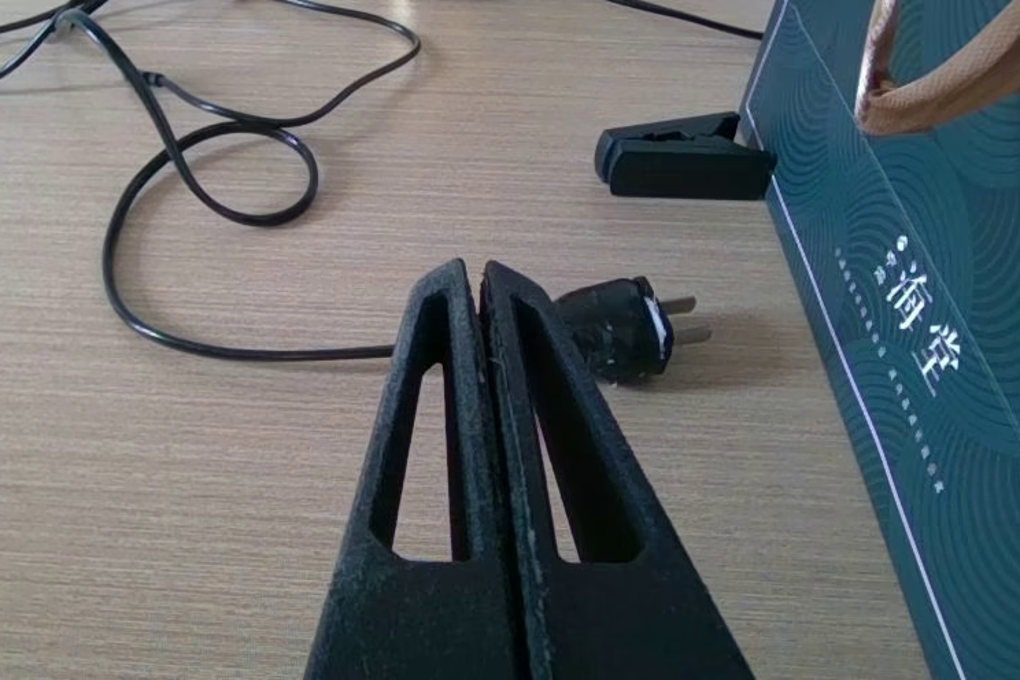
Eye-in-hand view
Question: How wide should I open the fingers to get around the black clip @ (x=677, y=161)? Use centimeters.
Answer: about 3.1 cm

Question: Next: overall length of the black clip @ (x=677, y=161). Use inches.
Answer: about 2.6 in

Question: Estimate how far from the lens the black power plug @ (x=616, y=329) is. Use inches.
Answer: about 10.5 in

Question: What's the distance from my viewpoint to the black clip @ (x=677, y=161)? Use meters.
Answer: about 0.336 m

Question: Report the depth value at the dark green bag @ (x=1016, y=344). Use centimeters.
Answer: about 19.0 cm

